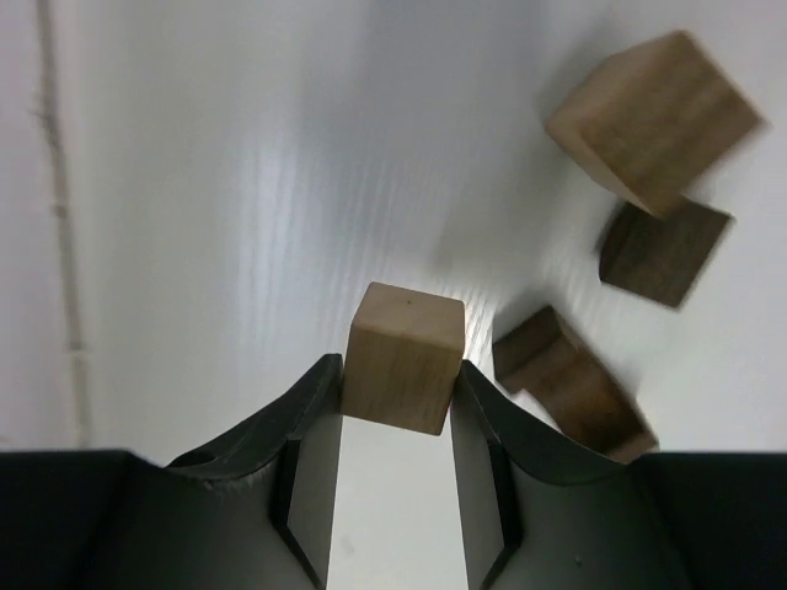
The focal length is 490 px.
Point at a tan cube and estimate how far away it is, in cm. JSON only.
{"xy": [406, 347], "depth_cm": 12.6}
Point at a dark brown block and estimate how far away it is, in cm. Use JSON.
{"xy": [654, 258], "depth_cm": 16.2}
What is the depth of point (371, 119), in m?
0.171
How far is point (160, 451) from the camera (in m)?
0.240
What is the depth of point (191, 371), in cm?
22.0
